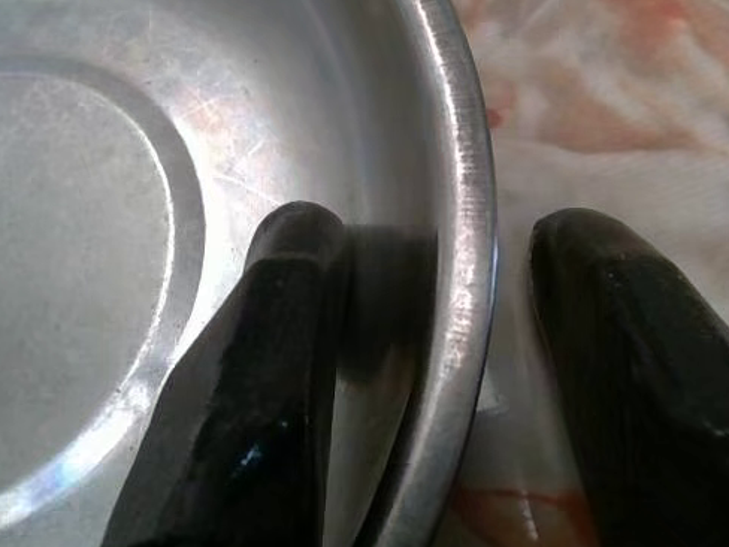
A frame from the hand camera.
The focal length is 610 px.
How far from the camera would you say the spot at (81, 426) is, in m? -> Approximately 0.103 m.
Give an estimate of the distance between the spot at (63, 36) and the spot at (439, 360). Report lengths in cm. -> Approximately 12.0 cm.
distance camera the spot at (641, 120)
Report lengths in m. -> Approximately 0.112 m.
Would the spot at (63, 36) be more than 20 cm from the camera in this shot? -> No.
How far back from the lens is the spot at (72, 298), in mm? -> Approximately 110 mm.
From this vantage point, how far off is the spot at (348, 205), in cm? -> Approximately 10.5 cm.
